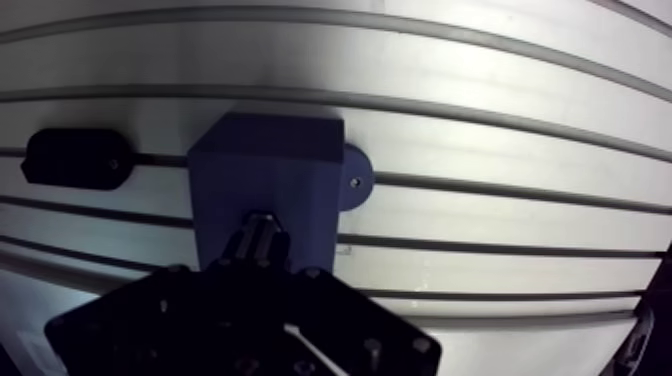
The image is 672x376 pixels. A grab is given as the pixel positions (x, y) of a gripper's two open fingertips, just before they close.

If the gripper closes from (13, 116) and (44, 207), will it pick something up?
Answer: No

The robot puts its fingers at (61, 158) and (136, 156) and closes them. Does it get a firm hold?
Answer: No

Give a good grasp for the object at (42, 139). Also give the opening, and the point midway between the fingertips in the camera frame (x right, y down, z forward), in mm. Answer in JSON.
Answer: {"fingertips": [[72, 114], [84, 193]], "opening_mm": 65, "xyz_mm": [-193, -32, 243]}

